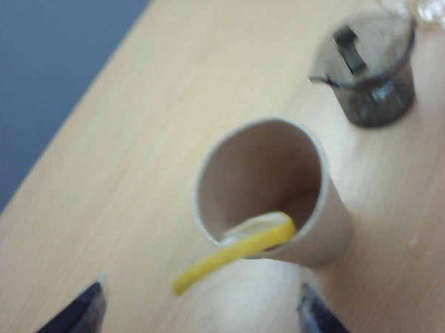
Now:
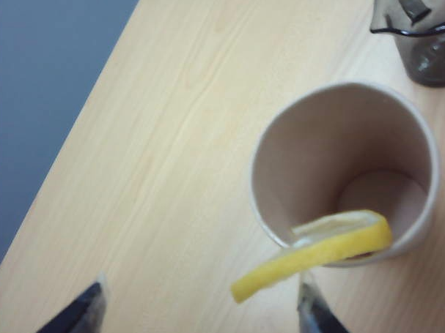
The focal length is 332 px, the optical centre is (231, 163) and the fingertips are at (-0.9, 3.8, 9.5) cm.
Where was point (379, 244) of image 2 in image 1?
[283, 239]
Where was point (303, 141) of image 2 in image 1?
[243, 163]
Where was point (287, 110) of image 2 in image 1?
[230, 136]
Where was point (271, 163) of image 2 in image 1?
[215, 179]
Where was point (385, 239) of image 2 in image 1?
[289, 234]
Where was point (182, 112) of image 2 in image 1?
[160, 129]
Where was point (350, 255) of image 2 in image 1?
[261, 249]
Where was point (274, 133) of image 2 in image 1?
[218, 155]
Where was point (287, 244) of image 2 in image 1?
[218, 243]
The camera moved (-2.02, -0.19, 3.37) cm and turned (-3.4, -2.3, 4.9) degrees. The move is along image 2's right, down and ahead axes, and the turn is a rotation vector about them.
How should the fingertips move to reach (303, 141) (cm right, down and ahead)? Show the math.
Match in image 1: (243, 163)
Lens distortion: small
Corrected for the turn = (243, 163) rotated by (3.4, 2.3, -4.9) degrees = (256, 142)
Disparity in x = 256 - 303 = -47 px
Pixels from centre = 256 - 231 = 25 px
Depth = (focal length * move right - pixels from centre * move ahead) / disparity = (332 * (-2.02) - 25 * 3.37) / (-47) = (-670.64 - 84.25) / (-47) = -754.89 / (-47) = 16.1 cm
Right of the camera = (x - centre x) * depth / focal length = (303 - 231) * 16.1 / 332 = 3.5 cm
Down from the camera = (y - centre y) * depth / focal length = (141 - 163) * 16.1 / 332 = -1.1 cm
Offset = (right, down, depth) - fingertips = (3.5, -1.1, 16.1) - (-0.9, 3.8, 9.5) = (4.4, -4.9, 6.6) cm
Between the fingers? no
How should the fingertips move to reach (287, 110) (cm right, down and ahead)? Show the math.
Match in image 1: (230, 136)
Lens distortion: small
Corrected for the turn = (230, 136) rotated by (3.4, 2.3, -4.9) degrees = (240, 116)
Disparity in x = 240 - 287 = -47 px
Pixels from centre = 240 - 231 = 9 px
Depth = (focal length * move right - pixels from centre * move ahead) / disparity = (332 * (-2.02) - 9 * 3.37) / (-47) = (-670.64 - 30.33) / (-47) = -700.97 / (-47) = 14.9 cm
Right of the camera = (x - centre x) * depth / focal length = (287 - 231) * 14.9 / 332 = 2.5 cm
Down from the camera = (y - centre y) * depth / focal length = (110 - 163) * 14.9 / 332 = -2.4 cm
Offset = (right, down, depth) - fingertips = (2.5, -2.4, 14.9) - (-0.9, 3.8, 9.5) = (3.4, -6.2, 5.4) cm
Between the fingers? no
